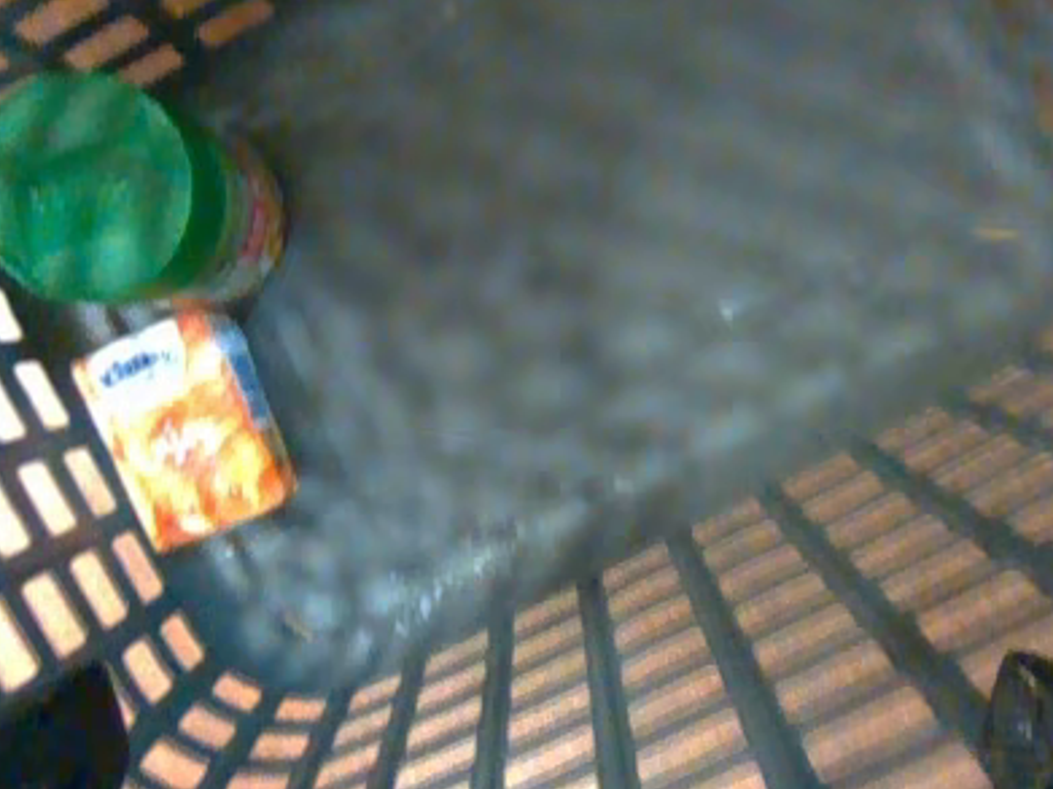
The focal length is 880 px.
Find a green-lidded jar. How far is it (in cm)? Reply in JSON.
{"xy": [125, 206], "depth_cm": 24.5}
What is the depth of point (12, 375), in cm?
29.9
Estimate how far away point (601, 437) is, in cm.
33.1
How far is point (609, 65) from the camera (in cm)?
31.8
